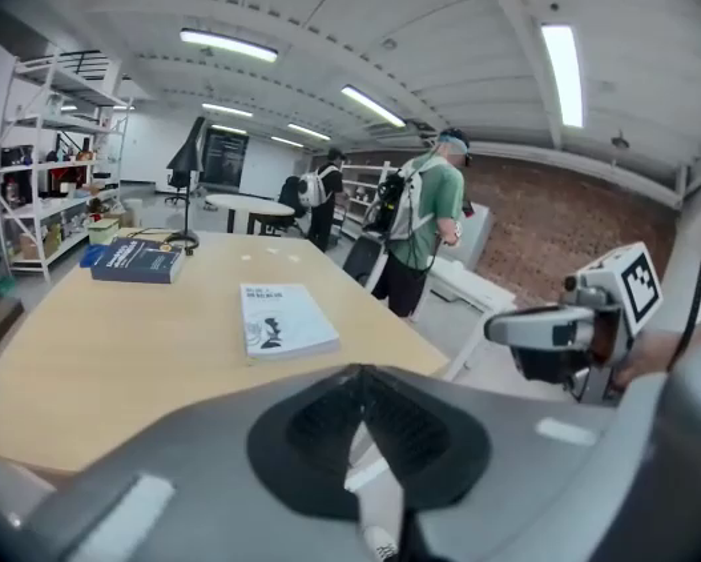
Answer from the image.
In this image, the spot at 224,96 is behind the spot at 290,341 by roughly 284 centimeters.
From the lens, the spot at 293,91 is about 285 centimeters away.
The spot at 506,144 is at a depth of 203 centimeters.
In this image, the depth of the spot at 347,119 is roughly 378 centimeters.
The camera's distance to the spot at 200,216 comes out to 347 centimeters.
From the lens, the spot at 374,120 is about 349 centimeters away.
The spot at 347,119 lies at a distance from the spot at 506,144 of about 338 centimeters.
